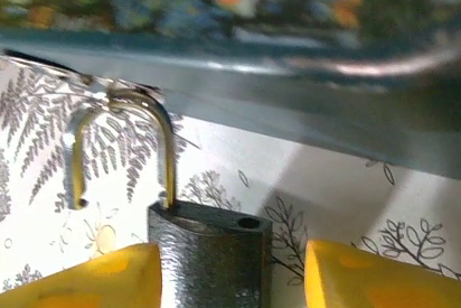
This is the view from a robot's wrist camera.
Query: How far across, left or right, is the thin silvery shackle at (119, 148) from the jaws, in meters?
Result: Left 0.042 m
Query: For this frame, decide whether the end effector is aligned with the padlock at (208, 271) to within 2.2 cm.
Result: Yes
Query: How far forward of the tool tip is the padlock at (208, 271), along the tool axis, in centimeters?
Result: Approx. 0.7 cm
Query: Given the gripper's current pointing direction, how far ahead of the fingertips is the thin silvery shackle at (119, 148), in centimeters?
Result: Approx. 7.3 cm
